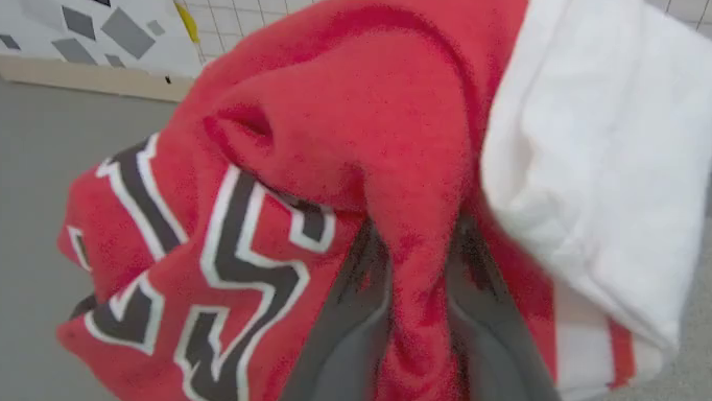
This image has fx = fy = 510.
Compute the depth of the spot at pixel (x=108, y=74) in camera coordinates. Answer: 1.149 m.
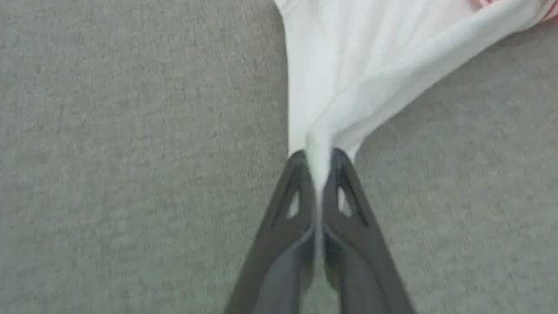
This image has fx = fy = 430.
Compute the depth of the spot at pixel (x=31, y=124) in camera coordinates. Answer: 0.155 m.
